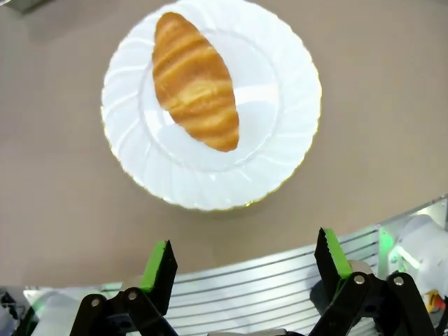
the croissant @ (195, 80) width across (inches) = 2.7
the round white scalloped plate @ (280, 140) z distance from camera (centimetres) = 25.5
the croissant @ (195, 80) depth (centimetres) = 20.4
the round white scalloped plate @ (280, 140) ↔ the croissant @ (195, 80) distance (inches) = 4.2
